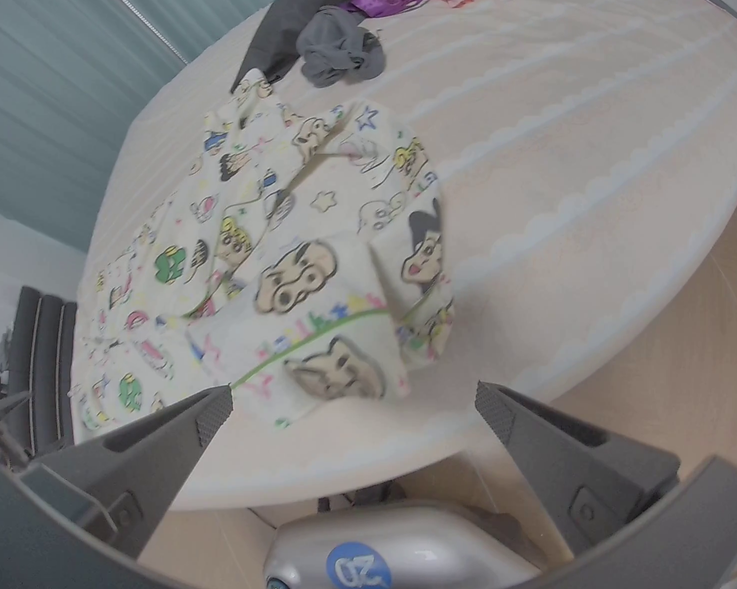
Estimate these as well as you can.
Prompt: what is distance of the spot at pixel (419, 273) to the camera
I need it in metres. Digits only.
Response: 0.149

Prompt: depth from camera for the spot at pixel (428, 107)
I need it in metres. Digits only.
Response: 0.200

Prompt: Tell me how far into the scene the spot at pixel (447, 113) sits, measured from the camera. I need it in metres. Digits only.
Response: 0.192

